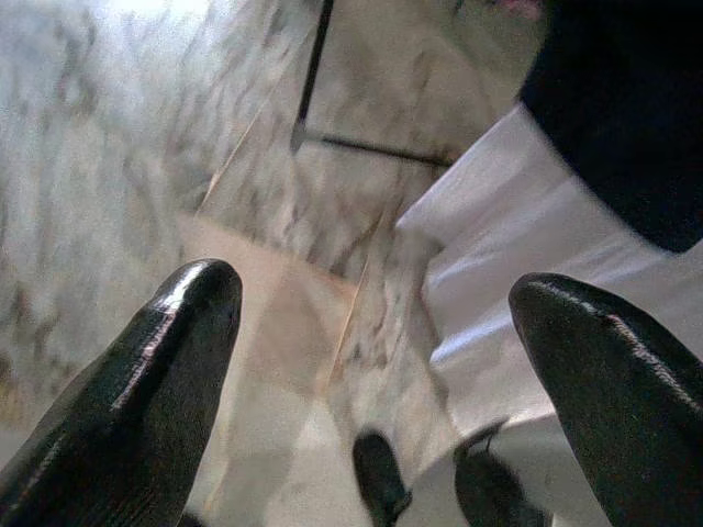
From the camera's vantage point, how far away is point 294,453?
0.67 metres

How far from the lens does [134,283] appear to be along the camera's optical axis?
681mm

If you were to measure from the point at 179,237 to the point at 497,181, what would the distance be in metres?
0.51

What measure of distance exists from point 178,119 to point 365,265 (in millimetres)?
440

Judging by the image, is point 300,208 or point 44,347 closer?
point 44,347

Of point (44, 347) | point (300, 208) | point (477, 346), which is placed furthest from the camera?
point (300, 208)

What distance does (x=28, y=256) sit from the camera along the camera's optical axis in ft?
2.11

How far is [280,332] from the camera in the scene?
2.403 ft

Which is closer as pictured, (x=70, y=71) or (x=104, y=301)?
(x=104, y=301)

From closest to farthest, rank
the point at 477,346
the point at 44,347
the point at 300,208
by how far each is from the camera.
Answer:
the point at 44,347
the point at 477,346
the point at 300,208

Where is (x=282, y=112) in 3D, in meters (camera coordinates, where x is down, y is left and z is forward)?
(-0.308, 0.155, 0.920)

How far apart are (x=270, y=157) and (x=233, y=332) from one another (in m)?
0.81

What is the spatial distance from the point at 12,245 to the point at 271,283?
14.86 inches

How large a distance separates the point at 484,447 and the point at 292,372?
410mm

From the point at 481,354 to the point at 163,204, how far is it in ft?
1.90

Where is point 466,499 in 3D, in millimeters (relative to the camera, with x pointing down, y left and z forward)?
(195, -89, 368)

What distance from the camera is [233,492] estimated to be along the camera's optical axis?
61.7cm

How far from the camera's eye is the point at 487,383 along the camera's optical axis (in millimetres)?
732

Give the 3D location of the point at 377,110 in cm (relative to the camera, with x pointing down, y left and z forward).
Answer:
(-34.3, -4.3, 101.2)

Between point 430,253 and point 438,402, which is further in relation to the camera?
point 430,253

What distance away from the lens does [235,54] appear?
941mm

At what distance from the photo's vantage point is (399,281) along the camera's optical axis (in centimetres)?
85.3

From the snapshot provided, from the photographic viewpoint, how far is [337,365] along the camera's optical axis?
743 millimetres
